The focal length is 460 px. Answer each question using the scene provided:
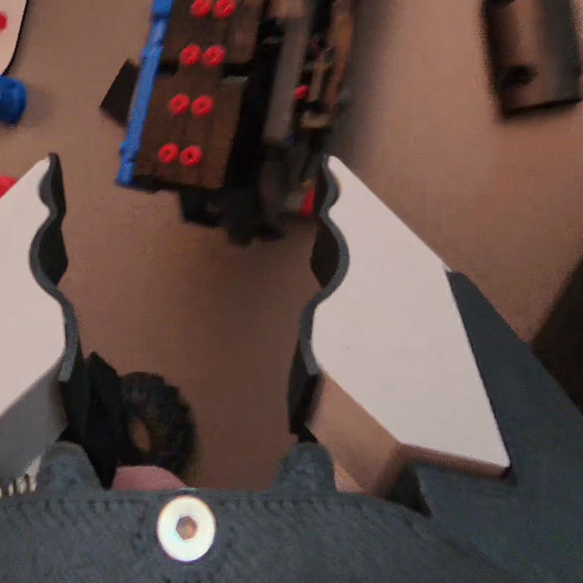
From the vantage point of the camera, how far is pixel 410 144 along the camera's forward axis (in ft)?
0.666

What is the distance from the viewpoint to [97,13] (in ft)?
0.758

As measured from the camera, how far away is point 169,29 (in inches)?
5.23

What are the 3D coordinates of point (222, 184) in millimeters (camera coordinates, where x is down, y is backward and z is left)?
(-33, -135, 21)

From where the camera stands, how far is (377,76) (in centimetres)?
20.2

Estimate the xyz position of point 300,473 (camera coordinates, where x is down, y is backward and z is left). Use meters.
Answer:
(0.021, -0.064, 0.000)

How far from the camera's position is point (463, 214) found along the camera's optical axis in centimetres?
20.2

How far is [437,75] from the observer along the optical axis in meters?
0.196

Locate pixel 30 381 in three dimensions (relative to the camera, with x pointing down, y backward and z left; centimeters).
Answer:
(1.3, -6.5, 3.8)

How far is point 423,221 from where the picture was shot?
0.677 ft

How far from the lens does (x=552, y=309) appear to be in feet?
0.640

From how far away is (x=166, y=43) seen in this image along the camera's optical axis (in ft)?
0.436
